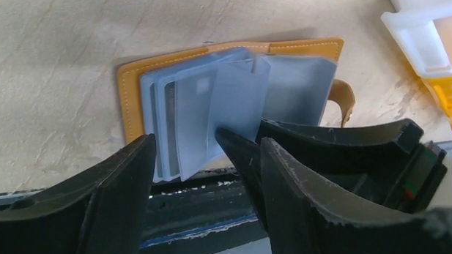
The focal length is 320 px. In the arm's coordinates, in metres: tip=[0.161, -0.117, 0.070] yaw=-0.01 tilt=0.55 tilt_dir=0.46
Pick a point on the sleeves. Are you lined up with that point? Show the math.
Sleeves: at (202, 109)
Going straight down, the gripper lands at: (165, 83)
Error right in the image ~ 0.022 m
Error up in the image ~ -0.028 m
Image right, in the arm's axes = (cos(yaw), sin(yaw)) = (cos(-0.01), sin(-0.01)) = (1.000, -0.010)
Image up, in the arm's axes = (-sin(yaw), cos(yaw)) = (0.010, 1.000)
Move = error right * image right + error up * image up = 0.022 * (1.000, -0.010) + (-0.028) * (0.010, 1.000) = (0.022, -0.028) m
Target = tip + move = (0.161, -0.117) + (0.022, -0.028) = (0.183, -0.145) m
Length of the move = sqrt(0.022**2 + (-0.028)**2) = 0.036 m
Lined up (within 0.02 m)? 0.036 >= 0.02, so no
